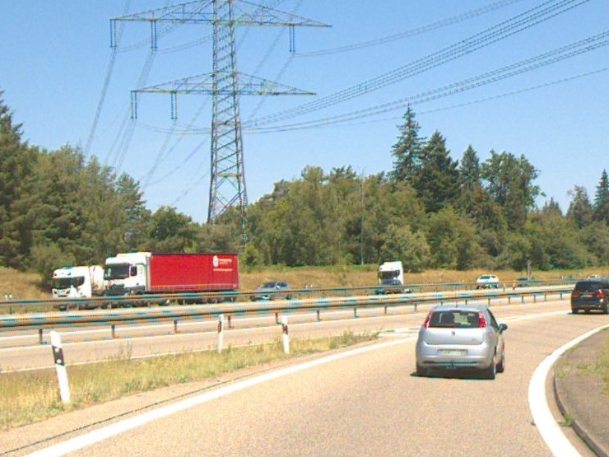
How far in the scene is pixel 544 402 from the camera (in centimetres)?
2263

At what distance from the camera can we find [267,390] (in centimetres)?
2349

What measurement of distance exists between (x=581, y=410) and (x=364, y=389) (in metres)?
5.85

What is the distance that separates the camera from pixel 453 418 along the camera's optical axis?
62.2 feet

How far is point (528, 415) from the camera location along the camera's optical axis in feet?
65.5

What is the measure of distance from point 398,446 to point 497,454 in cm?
117

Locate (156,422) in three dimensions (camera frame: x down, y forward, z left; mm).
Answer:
(2406, 17333, 1914)

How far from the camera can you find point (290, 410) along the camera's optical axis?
1935 cm

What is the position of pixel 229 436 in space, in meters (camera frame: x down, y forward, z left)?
(2.37, 15.87, 0.89)

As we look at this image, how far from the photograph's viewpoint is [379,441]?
51.4 feet

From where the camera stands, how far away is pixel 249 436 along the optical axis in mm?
15884

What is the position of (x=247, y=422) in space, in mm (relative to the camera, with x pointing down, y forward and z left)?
(2457, 17687, 758)

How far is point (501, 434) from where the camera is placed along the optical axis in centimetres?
1701

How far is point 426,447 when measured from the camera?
49.8 feet

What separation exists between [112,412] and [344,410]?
3475 mm
